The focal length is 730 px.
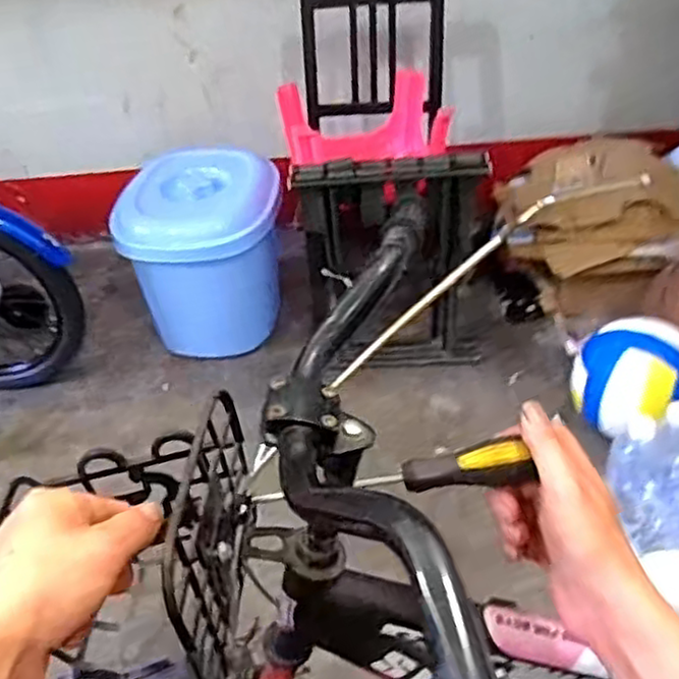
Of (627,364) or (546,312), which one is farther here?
(546,312)

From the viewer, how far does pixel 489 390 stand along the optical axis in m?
1.388

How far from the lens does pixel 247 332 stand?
1442 mm

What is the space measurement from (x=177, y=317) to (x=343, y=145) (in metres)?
0.475

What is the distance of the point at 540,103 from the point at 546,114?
0.098 ft

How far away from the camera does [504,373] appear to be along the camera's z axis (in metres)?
1.478

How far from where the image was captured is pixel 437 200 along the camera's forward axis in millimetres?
1202

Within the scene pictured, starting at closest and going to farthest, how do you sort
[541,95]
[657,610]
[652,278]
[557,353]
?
[657,610] → [652,278] → [557,353] → [541,95]

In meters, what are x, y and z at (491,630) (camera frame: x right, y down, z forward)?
(0.111, 0.213, 0.537)

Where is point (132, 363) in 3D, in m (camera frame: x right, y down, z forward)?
(-0.430, 0.051, 1.505)

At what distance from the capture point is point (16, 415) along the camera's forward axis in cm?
142.1

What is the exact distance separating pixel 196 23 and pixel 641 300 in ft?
3.489

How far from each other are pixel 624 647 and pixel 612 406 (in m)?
0.781

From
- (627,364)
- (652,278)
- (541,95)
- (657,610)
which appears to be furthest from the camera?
(541,95)

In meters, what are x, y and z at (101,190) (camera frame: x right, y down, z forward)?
(-0.590, -0.368, 1.785)

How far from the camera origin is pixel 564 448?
18.66 inches

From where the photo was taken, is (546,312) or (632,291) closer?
(632,291)

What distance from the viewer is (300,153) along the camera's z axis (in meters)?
1.242

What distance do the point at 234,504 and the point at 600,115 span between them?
145.3cm

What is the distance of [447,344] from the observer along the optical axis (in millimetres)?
1415

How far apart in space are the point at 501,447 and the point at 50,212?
158.2 cm

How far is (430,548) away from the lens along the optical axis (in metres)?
0.296

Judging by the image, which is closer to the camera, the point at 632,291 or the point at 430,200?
the point at 430,200
